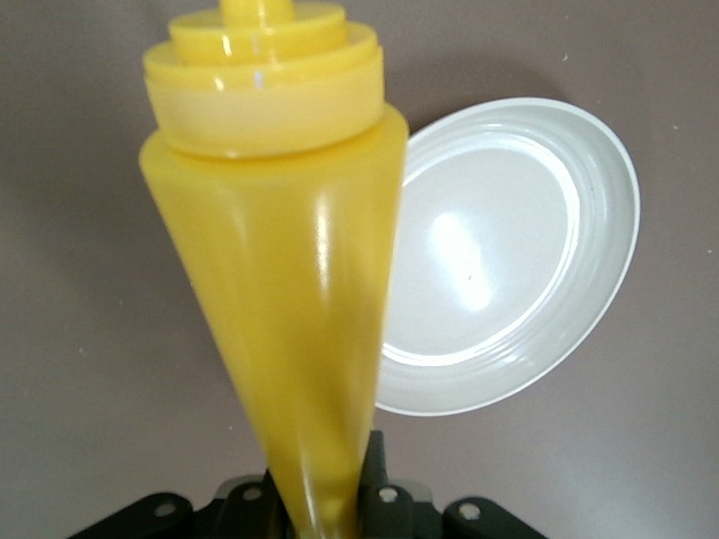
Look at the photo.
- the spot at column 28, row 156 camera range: 20.4 cm
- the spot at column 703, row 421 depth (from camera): 47.9 cm
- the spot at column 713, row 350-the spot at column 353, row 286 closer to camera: the spot at column 353, row 286
